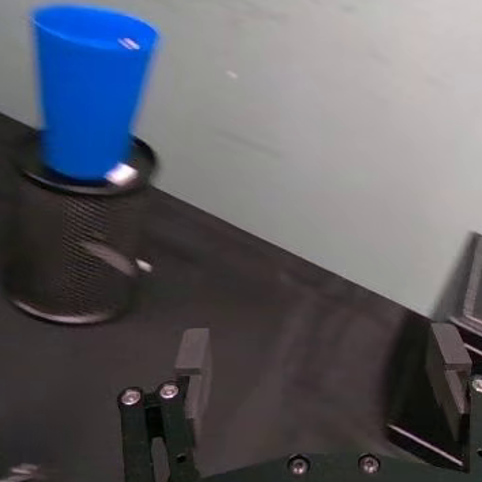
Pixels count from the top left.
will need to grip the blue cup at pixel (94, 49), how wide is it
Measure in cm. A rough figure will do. approximately 5 cm
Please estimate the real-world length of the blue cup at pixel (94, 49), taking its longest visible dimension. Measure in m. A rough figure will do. approximately 0.10 m
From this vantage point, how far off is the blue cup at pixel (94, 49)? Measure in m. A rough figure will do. approximately 0.25 m
